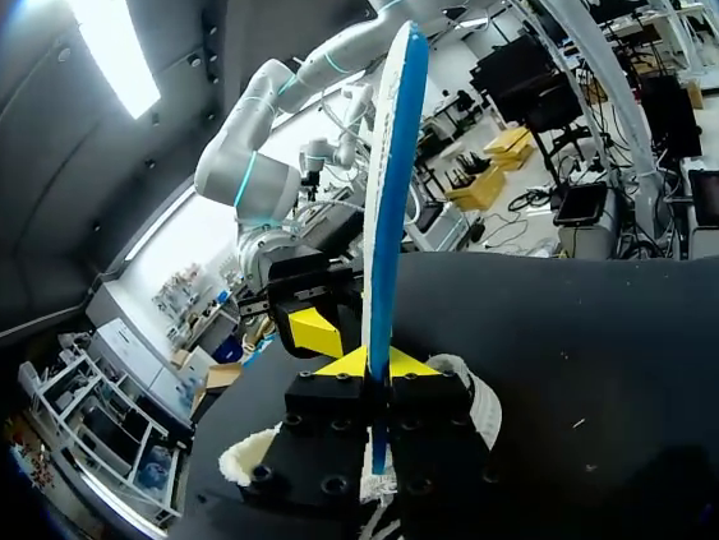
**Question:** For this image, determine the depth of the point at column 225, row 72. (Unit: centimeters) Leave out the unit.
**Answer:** 242.3

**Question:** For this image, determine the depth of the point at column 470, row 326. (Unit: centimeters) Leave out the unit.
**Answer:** 24.3

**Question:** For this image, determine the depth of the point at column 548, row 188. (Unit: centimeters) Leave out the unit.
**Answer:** 144.6

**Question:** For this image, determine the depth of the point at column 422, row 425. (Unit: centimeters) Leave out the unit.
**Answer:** 6.8

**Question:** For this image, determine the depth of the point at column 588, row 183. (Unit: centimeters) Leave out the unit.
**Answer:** 74.1

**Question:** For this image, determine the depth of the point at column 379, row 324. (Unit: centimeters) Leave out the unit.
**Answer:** 9.2

